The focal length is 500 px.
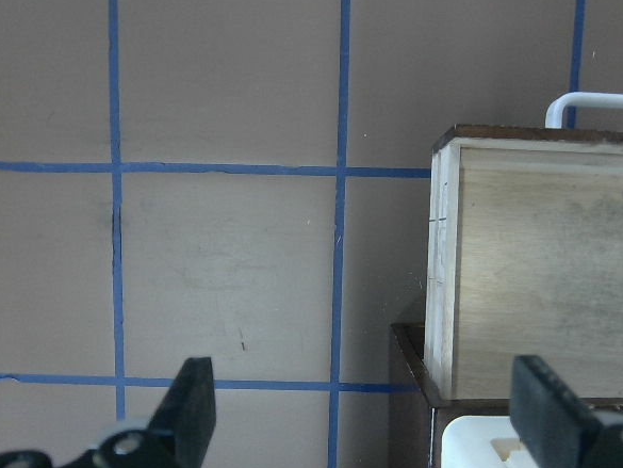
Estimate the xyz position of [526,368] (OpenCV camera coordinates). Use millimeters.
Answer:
(57, 35, 129)

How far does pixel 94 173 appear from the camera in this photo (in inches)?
21.18

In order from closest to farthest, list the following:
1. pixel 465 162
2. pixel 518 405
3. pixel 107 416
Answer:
pixel 518 405 → pixel 465 162 → pixel 107 416

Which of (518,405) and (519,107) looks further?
(519,107)

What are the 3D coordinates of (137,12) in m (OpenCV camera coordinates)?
(-0.179, -0.229, 0.522)

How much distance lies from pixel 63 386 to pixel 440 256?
44.3 cm

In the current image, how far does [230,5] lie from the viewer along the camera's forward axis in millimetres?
518

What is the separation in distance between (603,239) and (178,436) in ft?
1.32

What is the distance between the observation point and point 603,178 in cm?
40.8

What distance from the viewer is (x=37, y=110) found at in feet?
1.75

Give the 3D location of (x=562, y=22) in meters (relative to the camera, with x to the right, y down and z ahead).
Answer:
(0.258, -0.217, 0.505)

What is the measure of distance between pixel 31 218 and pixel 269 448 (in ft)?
1.19

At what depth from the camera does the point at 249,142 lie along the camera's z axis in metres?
0.53

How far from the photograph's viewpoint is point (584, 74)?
1.670 feet

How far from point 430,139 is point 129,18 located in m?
0.34

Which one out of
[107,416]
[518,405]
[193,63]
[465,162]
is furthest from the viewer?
[107,416]

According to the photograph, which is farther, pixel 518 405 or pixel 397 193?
pixel 397 193

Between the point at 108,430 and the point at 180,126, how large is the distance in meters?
0.35

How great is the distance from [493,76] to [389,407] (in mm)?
371

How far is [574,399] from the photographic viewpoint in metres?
0.11

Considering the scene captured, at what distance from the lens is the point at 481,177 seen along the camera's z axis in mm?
413

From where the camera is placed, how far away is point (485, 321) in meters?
0.41

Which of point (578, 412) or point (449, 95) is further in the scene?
point (449, 95)
